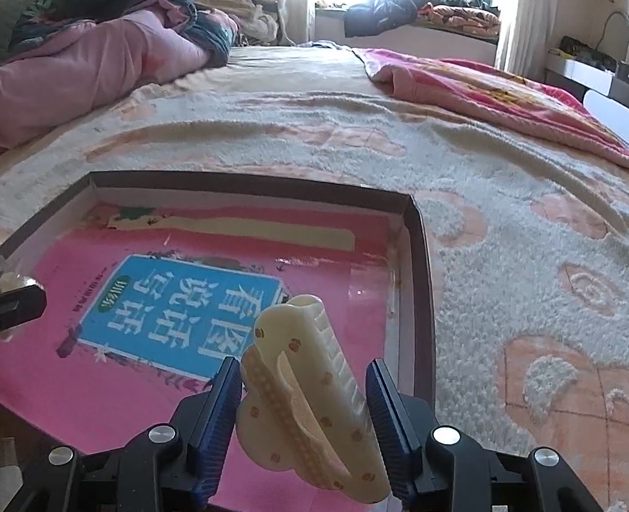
(1) Which sits further from the lens, the cream dotted clip seen at (313,398) or the point at (288,96)?
1) the cream dotted clip seen at (313,398)
2) the point at (288,96)
Solution: 2) the point at (288,96)
(2) Given 80 centimetres, is the point at (549,45) nearer the camera than that?
1) Yes
2) No
Solution: 2) No
(3) Identify whichever of the point at (281,353) and the point at (35,78) lies farther from the camera.
1) the point at (281,353)
2) the point at (35,78)
Solution: 2) the point at (35,78)
(4) Length of the straight line joining the cream dotted clip seen at (313,398) and the point at (186,375)?
1) 9 centimetres
2) 19 centimetres
Solution: 1) 9 centimetres
